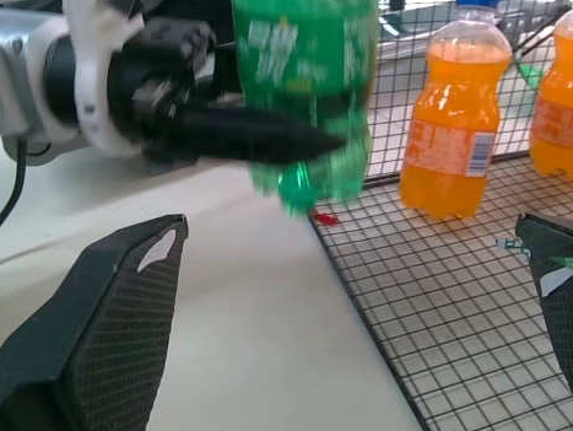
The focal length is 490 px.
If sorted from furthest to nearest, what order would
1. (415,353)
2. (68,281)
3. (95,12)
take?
1. (415,353)
2. (95,12)
3. (68,281)

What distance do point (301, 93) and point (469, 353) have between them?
6.45 inches

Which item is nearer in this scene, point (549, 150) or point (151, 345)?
point (151, 345)

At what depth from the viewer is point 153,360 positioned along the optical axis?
0.269ft

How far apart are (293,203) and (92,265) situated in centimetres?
18.5

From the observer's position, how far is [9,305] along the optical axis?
0.307 m

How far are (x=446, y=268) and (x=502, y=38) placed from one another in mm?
160

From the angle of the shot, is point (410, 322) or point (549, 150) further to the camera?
point (549, 150)

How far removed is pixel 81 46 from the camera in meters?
0.206

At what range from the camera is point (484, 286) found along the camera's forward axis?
0.297 metres

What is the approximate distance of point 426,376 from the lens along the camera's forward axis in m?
0.249

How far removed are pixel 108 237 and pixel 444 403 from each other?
208 millimetres

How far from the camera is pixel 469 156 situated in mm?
317

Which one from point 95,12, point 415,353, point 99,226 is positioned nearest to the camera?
point 95,12

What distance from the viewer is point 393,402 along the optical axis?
0.786ft

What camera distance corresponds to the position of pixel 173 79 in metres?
0.220

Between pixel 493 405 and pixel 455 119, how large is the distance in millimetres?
176

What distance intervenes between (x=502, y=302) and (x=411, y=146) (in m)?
0.121

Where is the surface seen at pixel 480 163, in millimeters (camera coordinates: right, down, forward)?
(132, -35, 320)

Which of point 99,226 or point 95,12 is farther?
point 99,226

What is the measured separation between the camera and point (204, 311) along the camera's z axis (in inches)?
11.53

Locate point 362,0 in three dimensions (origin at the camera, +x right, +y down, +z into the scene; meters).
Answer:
(0.031, -0.089, 0.195)

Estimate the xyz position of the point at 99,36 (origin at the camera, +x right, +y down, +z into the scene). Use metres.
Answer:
(-0.079, -0.076, 0.205)
